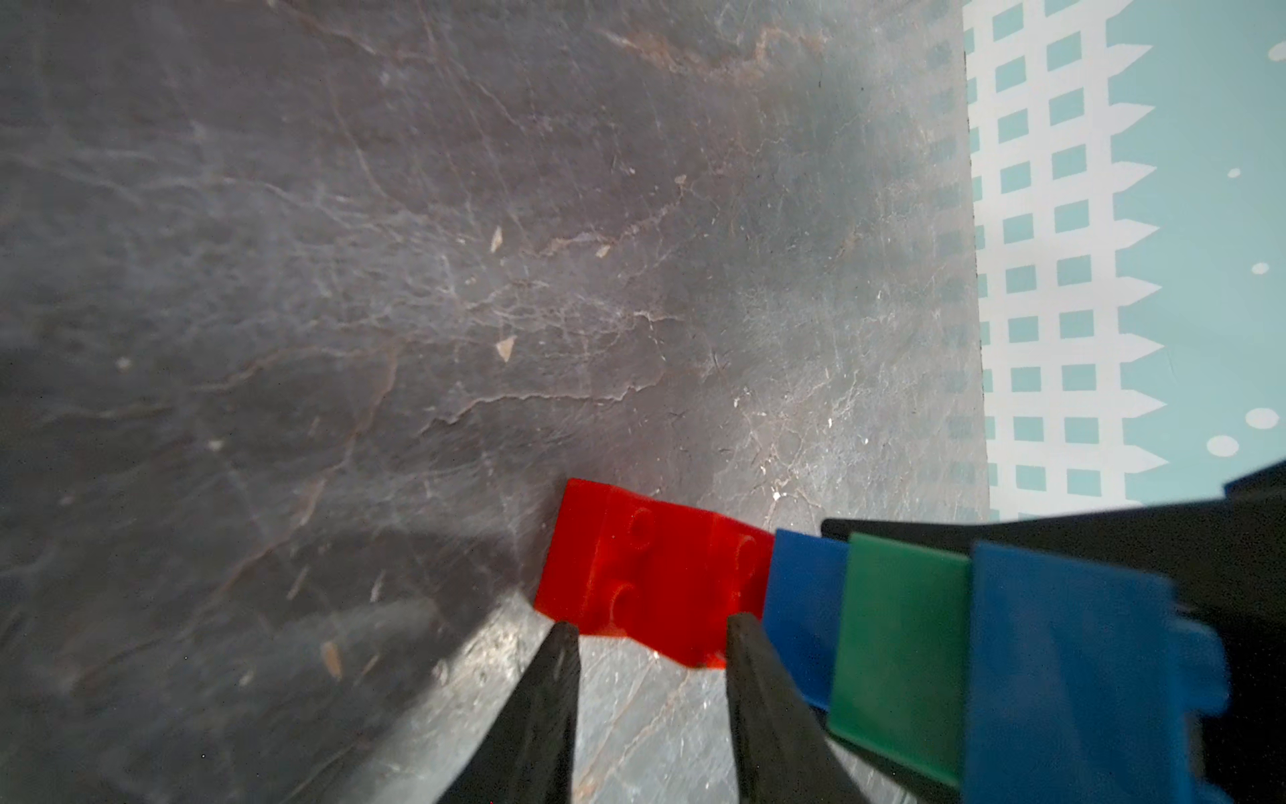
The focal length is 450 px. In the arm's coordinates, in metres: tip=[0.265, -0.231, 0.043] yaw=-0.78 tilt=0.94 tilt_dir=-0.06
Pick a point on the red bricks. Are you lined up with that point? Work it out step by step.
Red bricks: pixel (648, 564)
Where the gripper would land, going straight down: (606, 627)
Offset right in the picture ~ 0.011 m
Offset up in the picture ~ 0.012 m
Picture right, in the arm's axes = (cos(yaw), sin(yaw)) = (cos(-0.78), sin(-0.78)) = (0.711, -0.703)
Picture up, in the arm's axes = (-sin(yaw), cos(yaw)) = (0.703, 0.711)
Move = offset right * picture right + offset up * picture up = 0.011 * (0.711, -0.703) + 0.012 * (0.703, 0.711) = (0.016, 0.001) m
Target = tip + move = (0.265, -0.231) + (0.016, 0.001) = (0.281, -0.230) m
Distance to move = sqrt(0.016**2 + 0.001**2) = 0.016 m
Lined up (within 0.02 m)? 0.016 < 0.02, so yes
